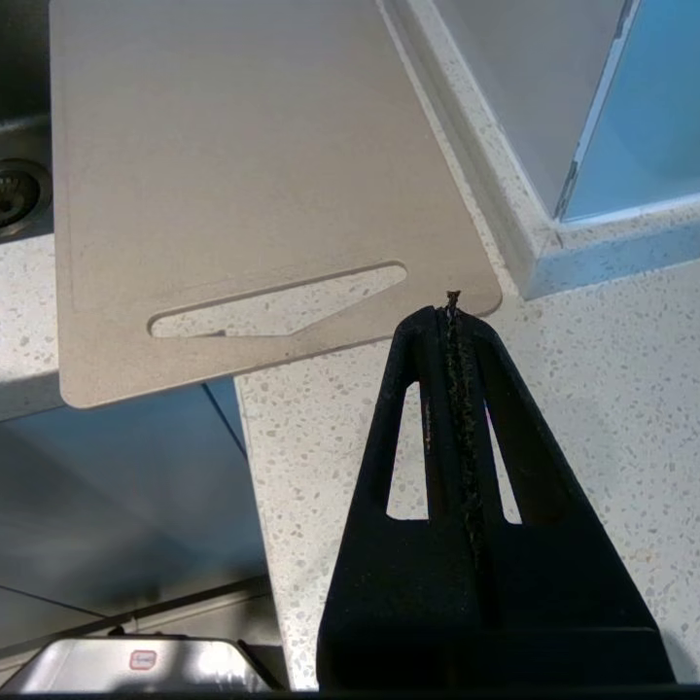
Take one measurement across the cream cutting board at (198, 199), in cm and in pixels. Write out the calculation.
Actual size ≈ 25.4 cm
Opposite edges: (55, 204), (458, 190)
Size in pixels = √((458 − 55)² + (204 − 190)²) = 403 px
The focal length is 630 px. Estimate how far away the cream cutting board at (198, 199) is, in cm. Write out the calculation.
Depth = focal length × actual size / size in pixels = 630 × 25.4 / 403 = 39.7 cm
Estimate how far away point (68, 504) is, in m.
0.49
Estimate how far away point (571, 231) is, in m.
0.32
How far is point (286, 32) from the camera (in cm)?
45.6
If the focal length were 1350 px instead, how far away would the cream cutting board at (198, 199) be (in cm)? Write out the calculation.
Depth = focal length × actual size / size in pixels = 1350 × 25.4 / 403 = 85.1 cm
